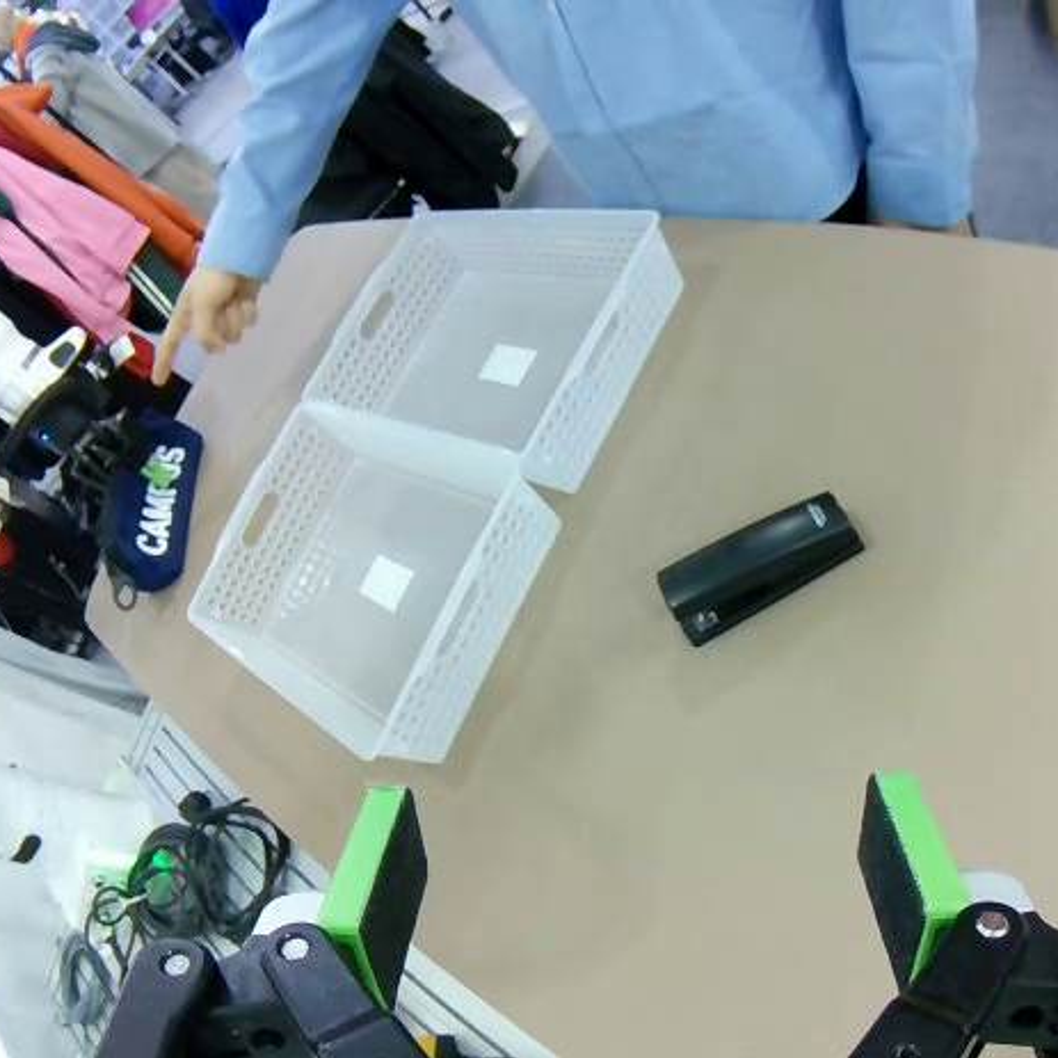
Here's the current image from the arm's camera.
Quick one: is the small white sticker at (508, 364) closer to the lens than the black stapler, or farther?
Farther.
Move the black stapler, not the camera: which way, horizontally, gets it centred in the image?
Left.
Going by the photo, to move the black stapler to where the small white sticker is, would you go right or left?
Left.
Which way does the small white sticker have to go in the picture to reach the black stapler? Up or down?
Down.
